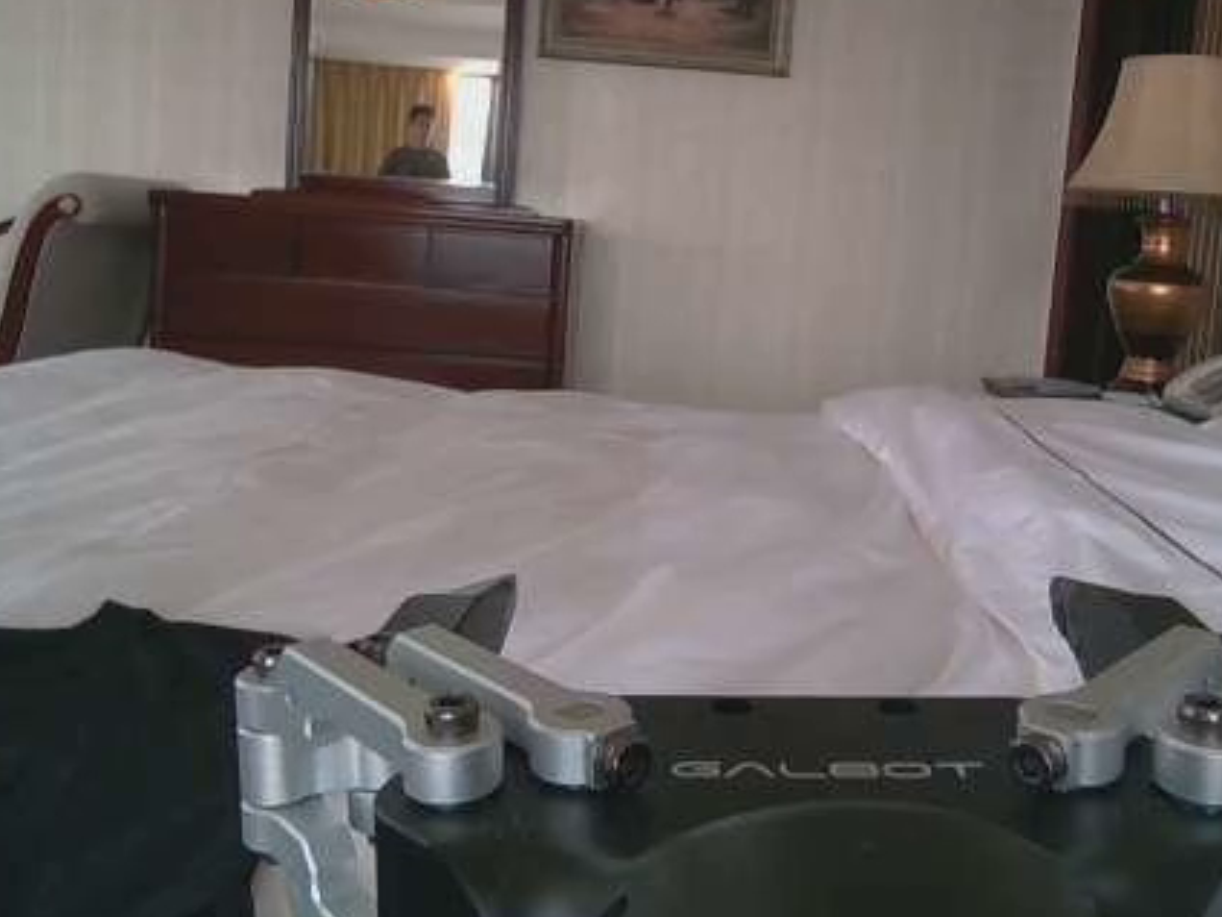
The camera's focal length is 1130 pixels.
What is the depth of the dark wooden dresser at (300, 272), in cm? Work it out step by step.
Real size ≈ 115.2 cm
Endpoints: (155, 256), (568, 303)
Size in the image = sqrt((568 - 155)^2 + (303 - 256)^2) = 416 px
Distance = focal length * real size / size in the image = 1130 * 115.2 / 416 = 312.9 cm
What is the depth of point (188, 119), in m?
3.553
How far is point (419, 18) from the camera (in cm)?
354.4
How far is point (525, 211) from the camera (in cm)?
347.0
